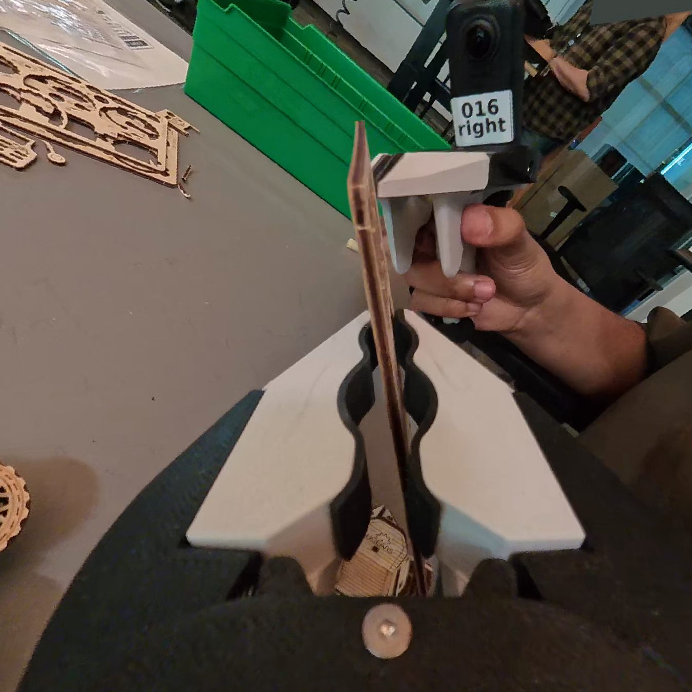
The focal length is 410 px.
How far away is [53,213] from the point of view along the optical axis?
26.6 centimetres

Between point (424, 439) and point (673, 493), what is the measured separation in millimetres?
222

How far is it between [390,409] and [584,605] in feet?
0.237

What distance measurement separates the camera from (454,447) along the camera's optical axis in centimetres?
7.8

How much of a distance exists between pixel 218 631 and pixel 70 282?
0.239 meters

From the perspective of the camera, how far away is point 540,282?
0.263 m

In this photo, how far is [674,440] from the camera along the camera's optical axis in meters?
0.230

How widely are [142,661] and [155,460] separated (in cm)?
16.4

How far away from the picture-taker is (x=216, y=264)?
31.1cm

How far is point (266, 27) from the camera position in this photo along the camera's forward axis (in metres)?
0.534

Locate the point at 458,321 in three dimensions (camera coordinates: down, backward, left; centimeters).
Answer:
(-1.7, -30.5, -8.9)

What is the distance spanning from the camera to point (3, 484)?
0.141 m

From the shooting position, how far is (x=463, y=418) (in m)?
0.084

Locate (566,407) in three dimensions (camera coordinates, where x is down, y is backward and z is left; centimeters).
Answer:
(5.8, -35.6, -20.8)

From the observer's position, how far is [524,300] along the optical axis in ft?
0.897

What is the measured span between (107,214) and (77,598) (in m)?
0.280

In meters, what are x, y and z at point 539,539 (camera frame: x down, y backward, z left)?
(0.031, -0.061, -0.031)
